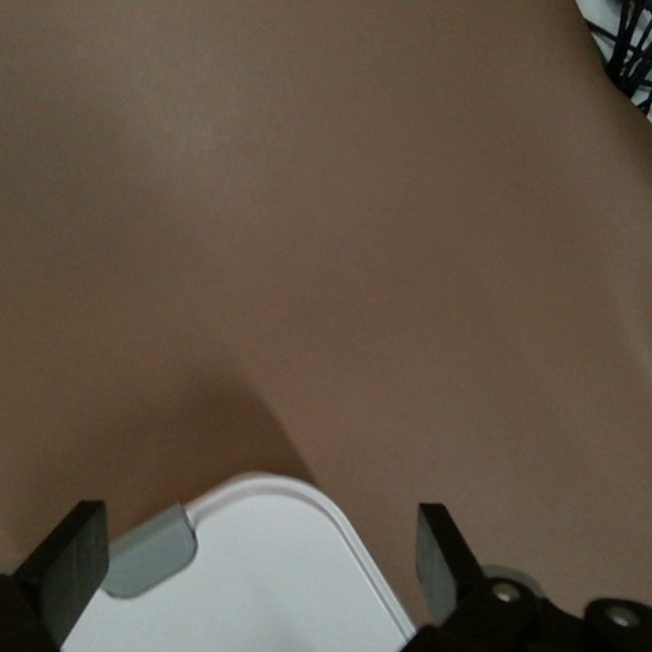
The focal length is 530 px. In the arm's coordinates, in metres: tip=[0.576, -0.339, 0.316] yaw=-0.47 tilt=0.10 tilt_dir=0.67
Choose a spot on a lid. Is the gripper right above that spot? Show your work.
Lid: at (280, 576)
Where the gripper would land: (270, 401)
Offset right in the image ≈ 0.006 m
Offset up in the image ≈ -0.092 m
Image right, in the arm's axes = (cos(yaw), sin(yaw)) = (cos(-0.47), sin(-0.47)) = (0.892, -0.453)
Image up, in the arm's axes = (-sin(yaw), cos(yaw)) = (0.453, 0.892)
Move = offset right * image right + offset up * image up = 0.006 * (0.892, -0.453) + (-0.092) * (0.453, 0.892) = (-0.036, -0.085) m
New position = tip + move = (0.576, -0.339) + (-0.036, -0.085) = (0.540, -0.424) m
Distance to move = sqrt((-0.036)^2 + (-0.085)^2) = 0.092 m
Lined up (within 0.02 m)? 0.092 >= 0.02, so no
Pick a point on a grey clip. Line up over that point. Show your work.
Grey clip: at (159, 549)
Where the gripper would land: (270, 401)
Offset right in the image ≈ -0.068 m
Offset up in the image ≈ -0.070 m
Image right, in the arm's axes = (cos(yaw), sin(yaw)) = (cos(-0.47), sin(-0.47)) = (0.892, -0.453)
Image up, in the arm's axes = (-sin(yaw), cos(yaw)) = (0.453, 0.892)
Move = offset right * image right + offset up * image up = -0.068 * (0.892, -0.453) + (-0.070) * (0.453, 0.892) = (-0.092, -0.032) m
New position = tip + move = (0.576, -0.339) + (-0.092, -0.032) = (0.484, -0.371) m
Distance to move = sqrt((-0.092)^2 + (-0.032)^2) = 0.097 m
Lined up before the move (within 0.02 m)? 0.097 >= 0.02, so no
